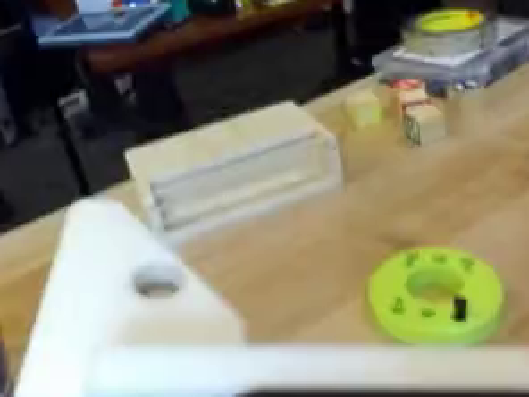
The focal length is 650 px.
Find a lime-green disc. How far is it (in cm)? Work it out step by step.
Pixel: (435, 285)
Opposite edges: (369, 295), (503, 295)
Size in the image = 503 - 369 = 134 px
Physical size: about 8.6 cm
Depth = focal length * physical size / size in the image = 650 * 8.6 / 134 = 41.7 cm
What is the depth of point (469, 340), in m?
0.407
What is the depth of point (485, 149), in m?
0.630
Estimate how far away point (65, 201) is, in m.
2.618
